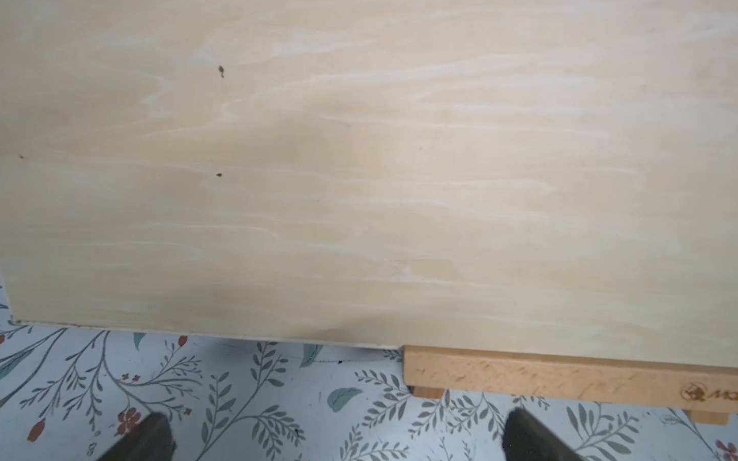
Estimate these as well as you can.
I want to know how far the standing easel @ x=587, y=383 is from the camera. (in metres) Approximately 0.183 metres
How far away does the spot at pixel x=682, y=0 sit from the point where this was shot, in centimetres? Approximately 13.1 centimetres
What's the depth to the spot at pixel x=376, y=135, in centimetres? Approximately 15.1 centimetres
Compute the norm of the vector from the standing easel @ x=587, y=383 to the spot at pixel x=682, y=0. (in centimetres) Approximately 15.5 centimetres
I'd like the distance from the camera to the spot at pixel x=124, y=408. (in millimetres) Approximately 187 millimetres
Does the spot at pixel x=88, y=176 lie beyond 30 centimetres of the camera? No
